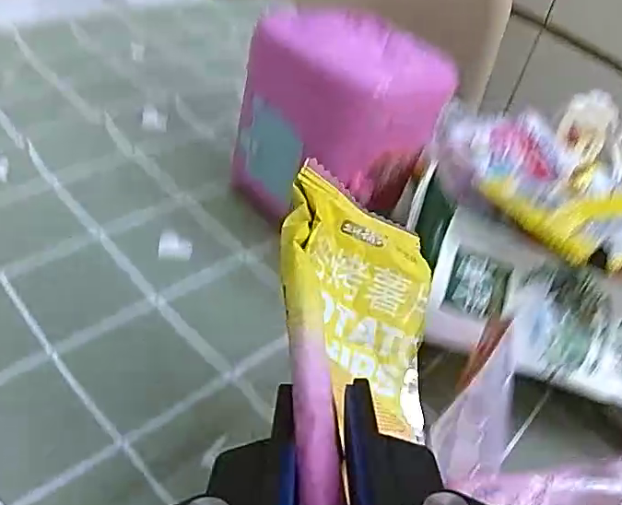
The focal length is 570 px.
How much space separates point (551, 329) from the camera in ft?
0.705

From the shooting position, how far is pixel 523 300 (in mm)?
218

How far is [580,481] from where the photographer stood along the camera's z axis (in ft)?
0.575

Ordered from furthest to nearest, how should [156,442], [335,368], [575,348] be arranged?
[575,348]
[156,442]
[335,368]

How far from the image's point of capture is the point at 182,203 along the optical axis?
0.888ft

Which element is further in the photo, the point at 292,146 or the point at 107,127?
the point at 107,127

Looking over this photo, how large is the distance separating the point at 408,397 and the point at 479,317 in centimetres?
9.1

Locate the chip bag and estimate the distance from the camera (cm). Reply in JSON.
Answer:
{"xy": [355, 313], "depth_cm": 13.7}

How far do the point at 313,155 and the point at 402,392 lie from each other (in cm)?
13.2

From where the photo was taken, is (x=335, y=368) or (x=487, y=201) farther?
(x=487, y=201)

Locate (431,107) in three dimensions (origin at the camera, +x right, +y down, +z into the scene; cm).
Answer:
(5.2, -6.3, 23.8)

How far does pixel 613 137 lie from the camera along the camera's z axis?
0.333m

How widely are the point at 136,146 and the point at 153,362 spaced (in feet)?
0.476

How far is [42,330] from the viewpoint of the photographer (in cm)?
19.5

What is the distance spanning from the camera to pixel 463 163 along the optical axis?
0.841 feet

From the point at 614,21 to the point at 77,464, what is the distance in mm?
1058

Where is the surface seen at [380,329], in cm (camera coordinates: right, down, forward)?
(1.7, 1.9, 14.0)

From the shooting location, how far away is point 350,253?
0.479 feet
